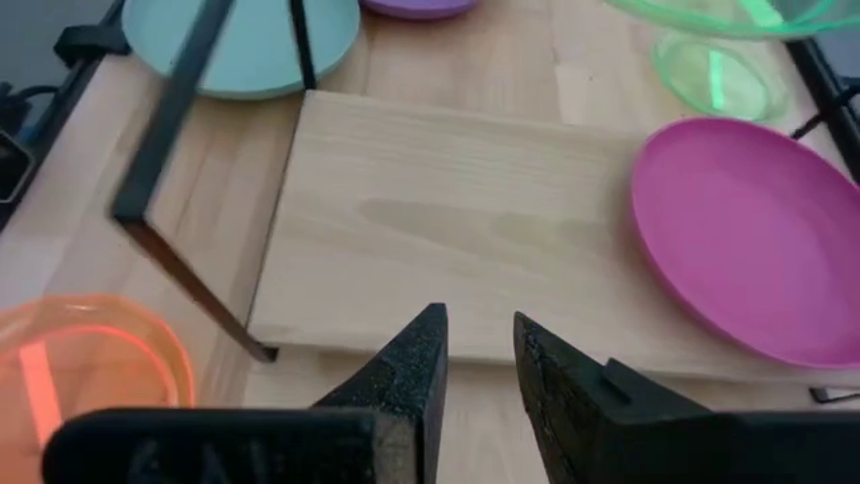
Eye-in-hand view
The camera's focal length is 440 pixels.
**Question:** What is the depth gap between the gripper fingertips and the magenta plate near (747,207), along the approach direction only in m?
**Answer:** 0.212

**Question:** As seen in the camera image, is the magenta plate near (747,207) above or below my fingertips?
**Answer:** above

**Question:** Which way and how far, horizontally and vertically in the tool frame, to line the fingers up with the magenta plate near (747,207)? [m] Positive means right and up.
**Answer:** (0.221, -0.031)

